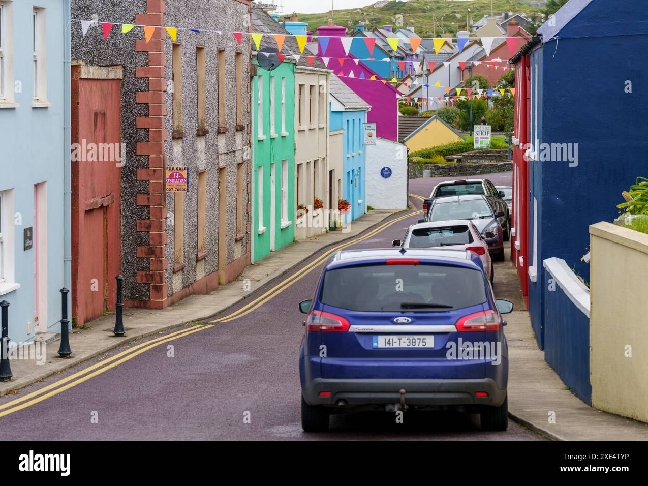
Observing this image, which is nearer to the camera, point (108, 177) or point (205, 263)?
point (108, 177)

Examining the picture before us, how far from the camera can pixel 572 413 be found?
10493 millimetres

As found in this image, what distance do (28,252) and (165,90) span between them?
6.80 metres

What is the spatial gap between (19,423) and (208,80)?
55.2 feet

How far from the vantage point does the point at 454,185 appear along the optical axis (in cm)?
3634

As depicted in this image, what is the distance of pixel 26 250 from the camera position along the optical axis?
1647 cm

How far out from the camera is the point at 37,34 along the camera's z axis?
1722 cm

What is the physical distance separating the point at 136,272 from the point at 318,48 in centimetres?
5513

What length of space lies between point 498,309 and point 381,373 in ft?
5.02

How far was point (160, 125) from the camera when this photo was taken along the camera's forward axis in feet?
72.4

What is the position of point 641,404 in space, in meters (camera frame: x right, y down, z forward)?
(2.98, 1.52, 9.58)

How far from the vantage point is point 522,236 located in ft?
72.9

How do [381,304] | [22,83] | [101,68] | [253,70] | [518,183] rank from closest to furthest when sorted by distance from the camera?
[381,304]
[22,83]
[101,68]
[518,183]
[253,70]

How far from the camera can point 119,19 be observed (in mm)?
22046

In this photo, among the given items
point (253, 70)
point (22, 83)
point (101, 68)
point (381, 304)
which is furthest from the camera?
point (253, 70)

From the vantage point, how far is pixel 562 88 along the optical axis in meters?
16.3

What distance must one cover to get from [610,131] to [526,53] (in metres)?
3.70

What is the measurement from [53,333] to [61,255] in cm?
141

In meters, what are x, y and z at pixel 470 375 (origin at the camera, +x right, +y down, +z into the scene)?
(1.24, 1.12, 8.66)

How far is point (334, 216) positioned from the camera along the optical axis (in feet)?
149

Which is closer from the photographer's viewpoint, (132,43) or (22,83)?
(22,83)

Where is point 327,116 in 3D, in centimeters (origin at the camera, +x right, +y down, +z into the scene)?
(13, -552, 4459)
